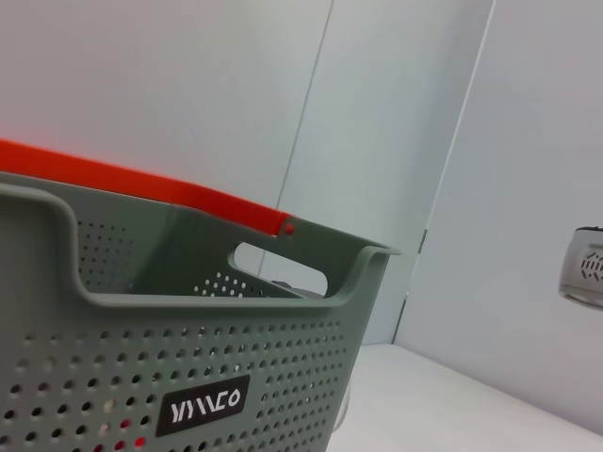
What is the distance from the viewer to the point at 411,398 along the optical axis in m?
0.729

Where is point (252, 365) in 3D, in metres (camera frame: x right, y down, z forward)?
(-0.023, 0.073, 0.309)

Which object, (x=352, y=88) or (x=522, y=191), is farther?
(x=522, y=191)

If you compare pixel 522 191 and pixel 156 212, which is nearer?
pixel 156 212

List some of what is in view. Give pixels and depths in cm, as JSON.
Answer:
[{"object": "orange clip", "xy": [141, 184], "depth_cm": 52.0}, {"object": "storage bin", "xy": [188, 338], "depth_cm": 26.5}]

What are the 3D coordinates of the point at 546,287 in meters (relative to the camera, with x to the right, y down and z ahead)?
(0.377, 0.087, 0.869)

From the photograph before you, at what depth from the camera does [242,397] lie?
0.308 m

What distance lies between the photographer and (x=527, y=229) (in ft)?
2.927

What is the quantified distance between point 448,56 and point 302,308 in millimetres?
683

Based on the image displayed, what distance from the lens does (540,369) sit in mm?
864

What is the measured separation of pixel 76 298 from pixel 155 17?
0.356 m

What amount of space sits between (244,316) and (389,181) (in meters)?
0.599

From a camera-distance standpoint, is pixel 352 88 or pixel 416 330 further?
pixel 416 330

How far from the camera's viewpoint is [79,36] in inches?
17.98

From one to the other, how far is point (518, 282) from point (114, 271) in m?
0.631

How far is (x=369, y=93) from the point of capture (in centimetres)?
75.8

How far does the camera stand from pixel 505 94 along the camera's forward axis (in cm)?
92.9

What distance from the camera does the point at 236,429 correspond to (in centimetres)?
31.1
